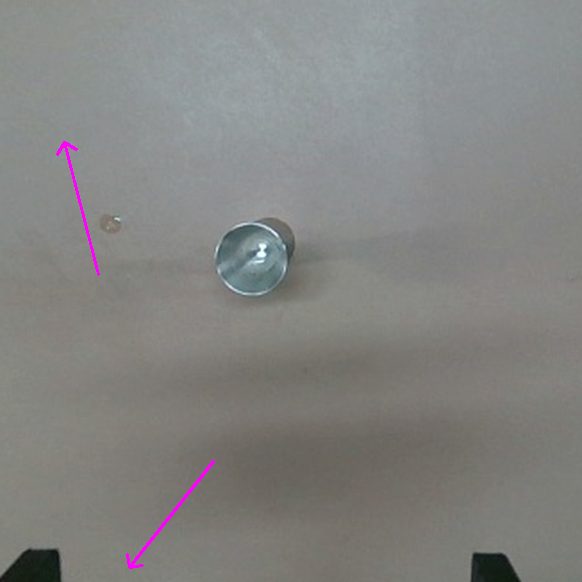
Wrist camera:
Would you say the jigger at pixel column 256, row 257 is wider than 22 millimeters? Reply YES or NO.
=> YES
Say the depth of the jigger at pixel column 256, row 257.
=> 460 millimeters
